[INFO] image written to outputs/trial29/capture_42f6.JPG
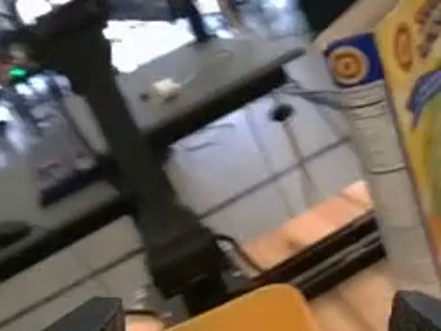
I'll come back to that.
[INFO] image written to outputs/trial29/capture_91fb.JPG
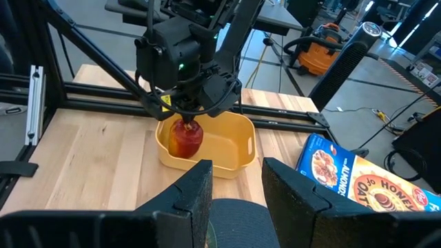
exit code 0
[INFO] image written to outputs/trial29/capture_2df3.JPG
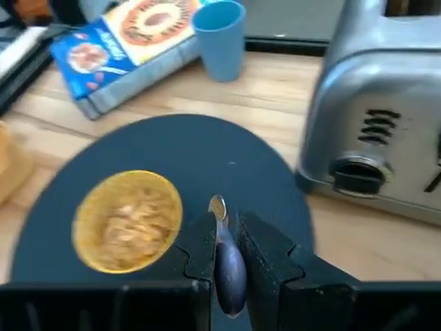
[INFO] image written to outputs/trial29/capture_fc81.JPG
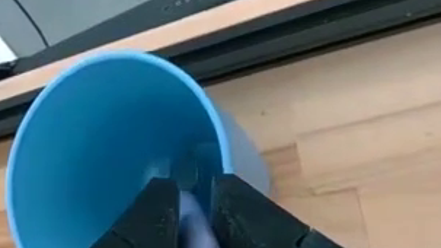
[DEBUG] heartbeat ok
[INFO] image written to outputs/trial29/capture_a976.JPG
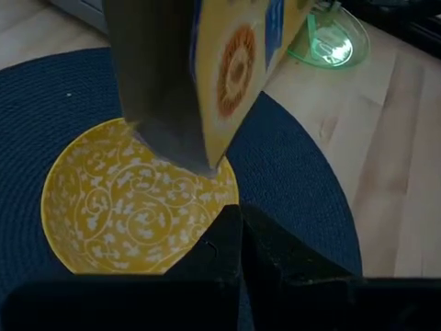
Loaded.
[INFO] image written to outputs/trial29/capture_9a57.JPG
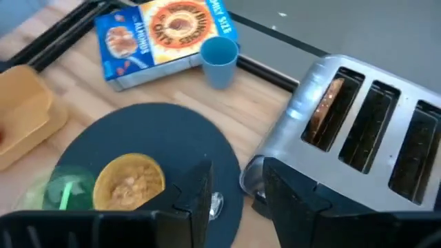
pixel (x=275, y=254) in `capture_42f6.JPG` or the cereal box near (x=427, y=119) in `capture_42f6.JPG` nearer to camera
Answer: The cereal box near (x=427, y=119) in `capture_42f6.JPG`.
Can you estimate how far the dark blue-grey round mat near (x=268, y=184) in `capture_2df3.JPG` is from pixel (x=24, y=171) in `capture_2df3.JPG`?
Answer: About 36.6 centimetres.
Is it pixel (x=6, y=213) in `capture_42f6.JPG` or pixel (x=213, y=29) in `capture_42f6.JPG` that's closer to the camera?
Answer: Pixel (x=6, y=213) in `capture_42f6.JPG`.
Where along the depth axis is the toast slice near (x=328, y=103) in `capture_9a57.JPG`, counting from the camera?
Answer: About 29.1 centimetres.
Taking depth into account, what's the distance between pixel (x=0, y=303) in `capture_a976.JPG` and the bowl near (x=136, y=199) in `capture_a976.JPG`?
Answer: About 10.8 centimetres.
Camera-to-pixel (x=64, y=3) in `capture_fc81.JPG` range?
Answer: About 134.4 centimetres.
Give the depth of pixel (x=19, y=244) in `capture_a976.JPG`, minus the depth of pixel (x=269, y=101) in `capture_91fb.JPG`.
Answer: -52.6 centimetres.
